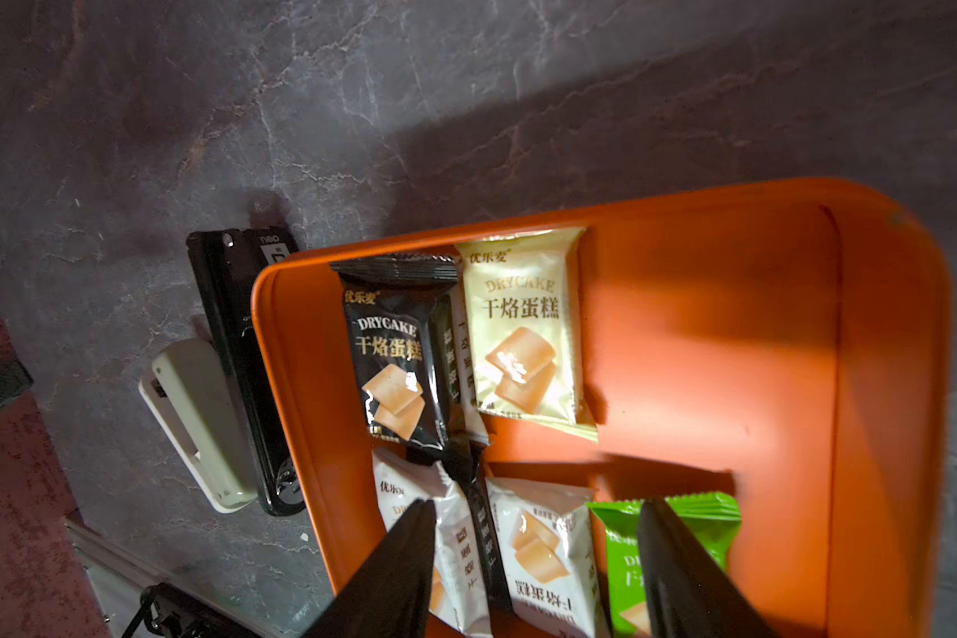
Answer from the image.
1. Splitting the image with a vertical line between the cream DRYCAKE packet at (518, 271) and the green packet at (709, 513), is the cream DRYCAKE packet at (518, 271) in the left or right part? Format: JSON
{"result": "left"}
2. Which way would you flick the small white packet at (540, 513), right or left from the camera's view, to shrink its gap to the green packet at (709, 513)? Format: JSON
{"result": "right"}
